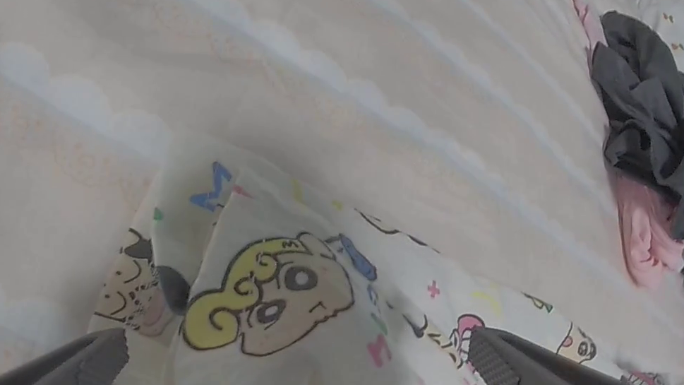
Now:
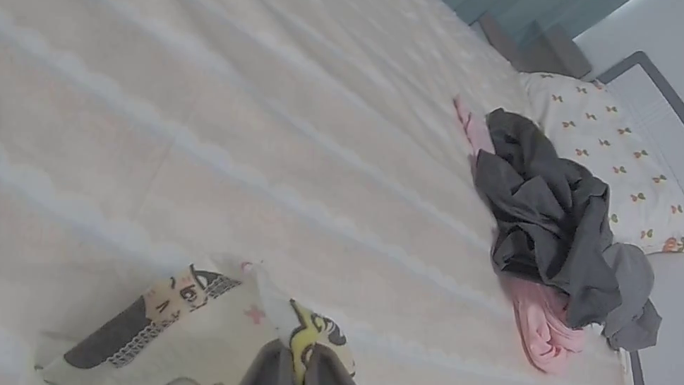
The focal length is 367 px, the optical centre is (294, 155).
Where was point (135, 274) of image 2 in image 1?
[284, 76]
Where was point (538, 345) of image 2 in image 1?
[638, 250]
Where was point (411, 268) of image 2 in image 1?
[537, 135]
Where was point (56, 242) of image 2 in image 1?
[203, 34]
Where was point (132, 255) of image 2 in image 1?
[281, 57]
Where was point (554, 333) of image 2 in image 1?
[655, 241]
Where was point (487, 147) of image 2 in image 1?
[603, 42]
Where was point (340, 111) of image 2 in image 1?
out of view
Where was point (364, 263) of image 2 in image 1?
[497, 117]
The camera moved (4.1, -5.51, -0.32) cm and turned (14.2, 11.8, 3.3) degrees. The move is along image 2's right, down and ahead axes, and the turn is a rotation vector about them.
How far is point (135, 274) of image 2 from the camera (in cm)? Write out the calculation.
In image 1: (284, 76)
Lens distortion: too large to triangulate
Depth ≈ 17.7 cm
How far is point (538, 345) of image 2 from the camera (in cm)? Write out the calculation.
In image 1: (638, 250)
Lens distortion: too large to triangulate
Depth ≈ 35.7 cm
